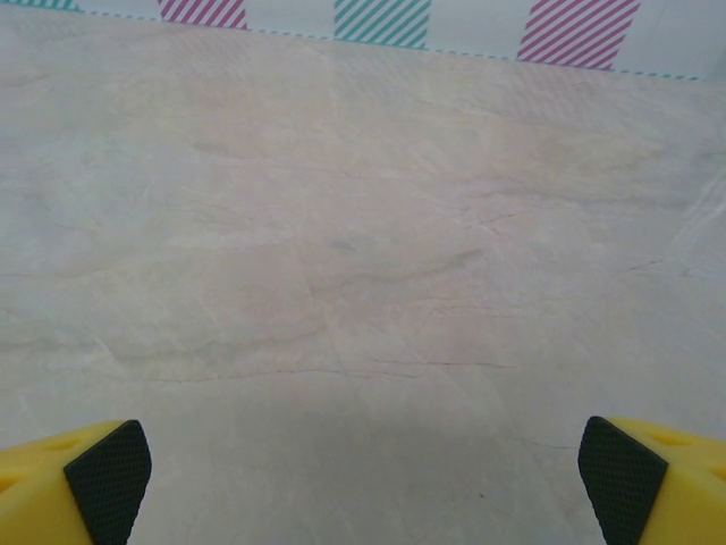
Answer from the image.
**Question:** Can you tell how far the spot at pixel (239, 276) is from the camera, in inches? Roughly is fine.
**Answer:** About 9 in.

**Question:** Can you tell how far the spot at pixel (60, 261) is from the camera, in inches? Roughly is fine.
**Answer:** About 9 in.

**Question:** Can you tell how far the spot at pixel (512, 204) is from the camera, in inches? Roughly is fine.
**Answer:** About 11 in.

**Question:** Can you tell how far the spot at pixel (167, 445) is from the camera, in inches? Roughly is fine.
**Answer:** About 7 in.

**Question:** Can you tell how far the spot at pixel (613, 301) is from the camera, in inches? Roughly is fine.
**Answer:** About 9 in.

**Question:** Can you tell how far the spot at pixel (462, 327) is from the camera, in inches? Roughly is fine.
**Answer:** About 8 in.

